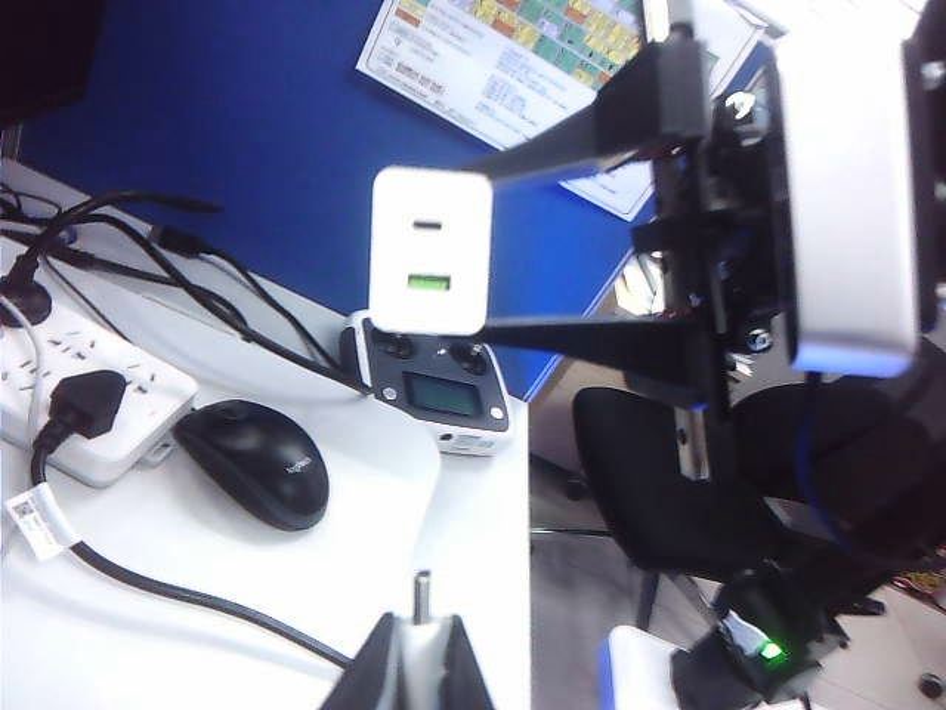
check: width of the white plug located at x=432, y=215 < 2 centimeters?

No

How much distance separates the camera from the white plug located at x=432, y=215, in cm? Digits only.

18.3

